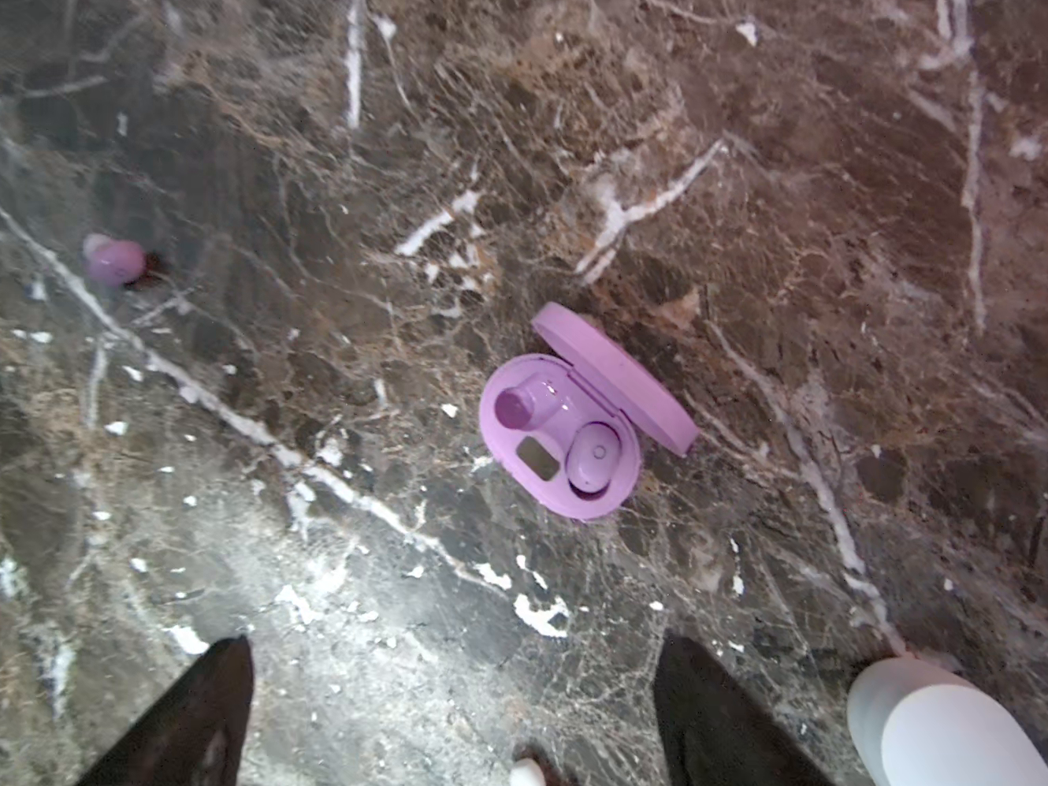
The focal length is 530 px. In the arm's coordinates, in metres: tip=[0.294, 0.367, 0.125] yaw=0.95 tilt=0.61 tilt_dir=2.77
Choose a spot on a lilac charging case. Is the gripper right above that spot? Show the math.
Lilac charging case: pixel (584, 414)
Going straight down, the gripper lands at: (492, 541)
Offset right in the picture ~ 0.034 m
Offset up in the picture ~ 0.044 m
Picture right, in the arm's axes = (cos(yaw), sin(yaw)) = (cos(0.95), sin(0.95)) = (0.582, 0.813)
Picture up, in the arm's axes = (-sin(yaw), cos(yaw)) = (-0.813, 0.582)
Move = offset right * picture right + offset up * picture up = 0.034 * (0.582, 0.813) + 0.044 * (-0.813, 0.582) = (-0.016, 0.053) m
Target = tip + move = (0.294, 0.367) + (-0.016, 0.053) = (0.278, 0.420) m
Distance to move = sqrt((-0.016)**2 + 0.053**2) = 0.055 m
Lined up (within 0.02 m)? 0.055 >= 0.02, so no
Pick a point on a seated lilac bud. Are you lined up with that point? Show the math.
Seated lilac bud: pixel (592, 459)
Going straight down, the gripper lands at: (492, 541)
Offset right in the picture ~ 0.036 m
Offset up in the picture ~ 0.031 m
Picture right, in the arm's axes = (cos(yaw), sin(yaw)) = (cos(0.95), sin(0.95)) = (0.582, 0.813)
Picture up, in the arm's axes = (-sin(yaw), cos(yaw)) = (-0.813, 0.582)
Move = offset right * picture right + offset up * picture up = 0.036 * (0.582, 0.813) + 0.031 * (-0.813, 0.582) = (-0.004, 0.047) m
Target = tip + move = (0.294, 0.367) + (-0.004, 0.047) = (0.290, 0.414) m
Distance to move = sqrt((-0.004)**2 + 0.047**2) = 0.047 m
Lined up (within 0.02 m)? 0.047 >= 0.02, so no
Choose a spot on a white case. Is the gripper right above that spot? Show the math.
White case: pixel (953, 741)
Going straight down, the gripper lands at: (492, 541)
Offset right in the picture ~ 0.137 m
Offset up in the picture ~ -0.045 m
Picture right, in the arm's axes = (cos(yaw), sin(yaw)) = (cos(0.95), sin(0.95)) = (0.582, 0.813)
Picture up, in the arm's axes = (-sin(yaw), cos(yaw)) = (-0.813, 0.582)
Move = offset right * picture right + offset up * picture up = 0.137 * (0.582, 0.813) + (-0.045) * (-0.813, 0.582) = (0.116, 0.085) m
Target = tip + move = (0.294, 0.367) + (0.116, 0.085) = (0.410, 0.452) m
Distance to move = sqrt(0.116**2 + 0.085**2) = 0.144 m
Lined up (within 0.02 m)? 0.144 >= 0.02, so no
